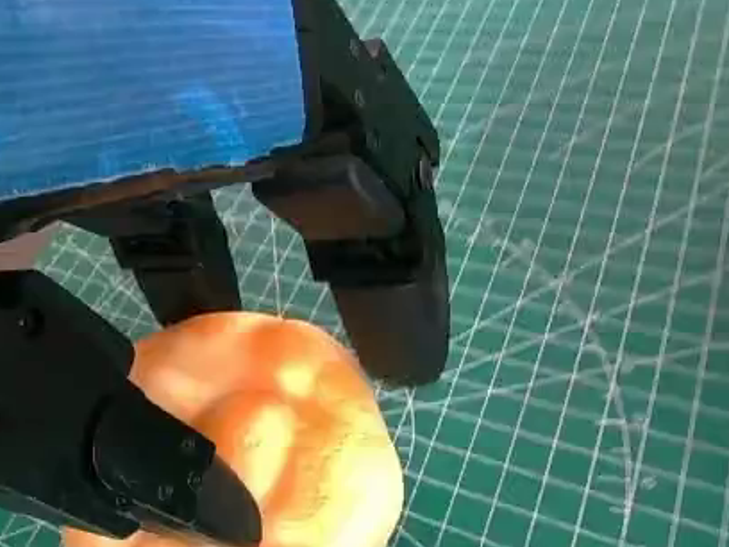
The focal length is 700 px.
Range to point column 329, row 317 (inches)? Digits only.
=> 8.4
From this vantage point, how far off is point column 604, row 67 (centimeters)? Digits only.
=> 25.4
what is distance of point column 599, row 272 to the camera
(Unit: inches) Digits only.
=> 8.1
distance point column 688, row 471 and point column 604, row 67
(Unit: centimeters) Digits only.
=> 14.6
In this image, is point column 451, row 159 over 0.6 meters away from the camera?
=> no
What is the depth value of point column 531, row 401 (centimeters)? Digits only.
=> 18.6
